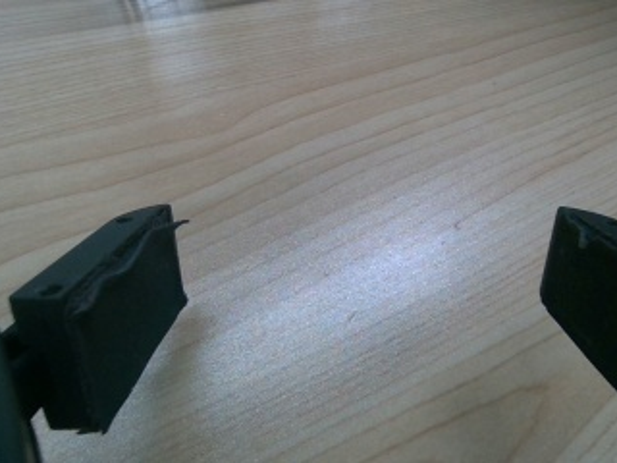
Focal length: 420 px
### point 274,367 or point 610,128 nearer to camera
Point 274,367

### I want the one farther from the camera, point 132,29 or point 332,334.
Point 132,29

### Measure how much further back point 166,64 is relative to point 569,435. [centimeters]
5.9 centimetres

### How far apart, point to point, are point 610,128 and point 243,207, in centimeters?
16.3 centimetres

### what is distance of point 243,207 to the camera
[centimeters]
13.6 centimetres

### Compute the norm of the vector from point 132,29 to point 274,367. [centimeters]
14.9 centimetres

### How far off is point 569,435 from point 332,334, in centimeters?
6.9 centimetres

